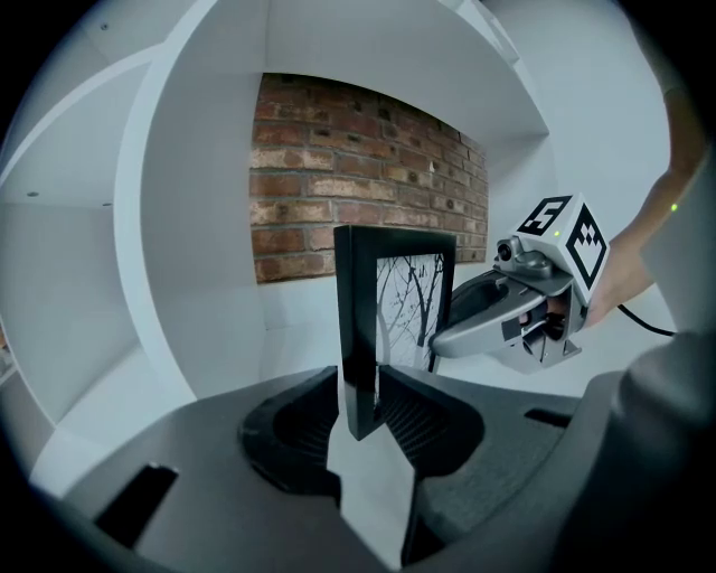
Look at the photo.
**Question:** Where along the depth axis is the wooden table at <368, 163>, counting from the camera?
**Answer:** I don't see any wooden table in this image.

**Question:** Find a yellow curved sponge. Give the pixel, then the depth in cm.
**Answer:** The camera can't see the yellow curved sponge from here.

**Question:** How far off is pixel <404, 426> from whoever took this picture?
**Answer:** Looks like 7.2 cm.

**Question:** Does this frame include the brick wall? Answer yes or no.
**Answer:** Yes.

